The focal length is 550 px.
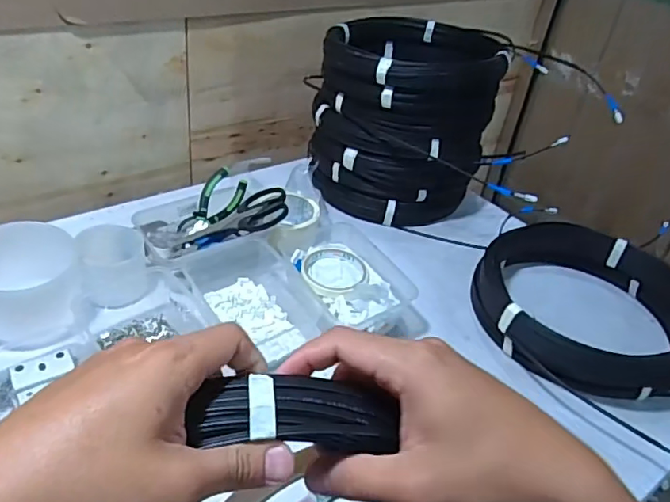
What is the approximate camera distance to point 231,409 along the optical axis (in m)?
0.27

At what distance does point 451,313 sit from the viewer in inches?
29.93

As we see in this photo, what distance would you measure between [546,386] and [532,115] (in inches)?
42.25

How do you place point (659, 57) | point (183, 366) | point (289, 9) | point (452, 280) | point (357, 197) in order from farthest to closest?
1. point (659, 57)
2. point (289, 9)
3. point (357, 197)
4. point (452, 280)
5. point (183, 366)

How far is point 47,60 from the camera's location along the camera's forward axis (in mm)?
800

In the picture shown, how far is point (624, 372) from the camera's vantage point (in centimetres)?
65.9

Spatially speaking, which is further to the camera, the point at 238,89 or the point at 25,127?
the point at 238,89

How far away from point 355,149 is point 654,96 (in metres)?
0.82

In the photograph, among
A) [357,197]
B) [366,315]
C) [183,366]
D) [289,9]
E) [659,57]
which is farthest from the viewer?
[659,57]

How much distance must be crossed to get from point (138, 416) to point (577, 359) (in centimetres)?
56.3

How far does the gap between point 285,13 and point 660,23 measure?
0.82 m

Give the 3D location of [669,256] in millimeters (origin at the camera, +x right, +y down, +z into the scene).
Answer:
(783, 12, 1327)

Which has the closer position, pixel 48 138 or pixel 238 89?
pixel 48 138

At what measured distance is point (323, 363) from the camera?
0.959 feet

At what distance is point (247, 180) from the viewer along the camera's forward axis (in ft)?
2.67

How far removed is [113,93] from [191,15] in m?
0.18

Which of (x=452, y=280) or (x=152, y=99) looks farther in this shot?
(x=152, y=99)

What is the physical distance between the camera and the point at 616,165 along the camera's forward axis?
1392 mm

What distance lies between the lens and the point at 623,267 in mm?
813

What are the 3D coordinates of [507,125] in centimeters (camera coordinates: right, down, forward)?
(49.3, -36.1, 160.8)

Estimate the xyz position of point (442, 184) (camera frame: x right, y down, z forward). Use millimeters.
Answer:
(168, -106, 880)

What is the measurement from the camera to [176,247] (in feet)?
2.49

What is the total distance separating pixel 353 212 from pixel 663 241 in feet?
2.77
